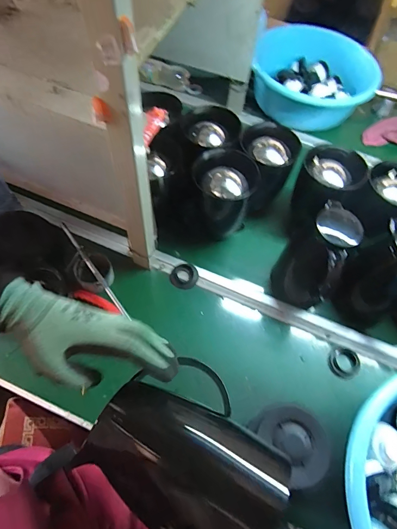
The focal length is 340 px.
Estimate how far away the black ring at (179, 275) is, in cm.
74.5
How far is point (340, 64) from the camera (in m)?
0.96
